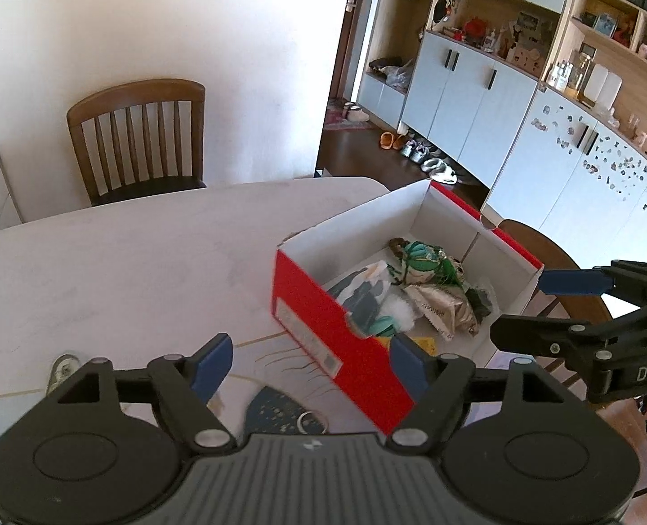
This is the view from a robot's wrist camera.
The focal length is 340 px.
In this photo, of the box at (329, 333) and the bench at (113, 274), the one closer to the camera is the box.
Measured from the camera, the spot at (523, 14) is 152 cm away.
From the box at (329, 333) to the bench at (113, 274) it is 29 cm.
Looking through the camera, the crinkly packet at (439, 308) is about 39 cm away.
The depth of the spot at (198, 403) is 7 cm.
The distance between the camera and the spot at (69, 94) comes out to 74 cm.
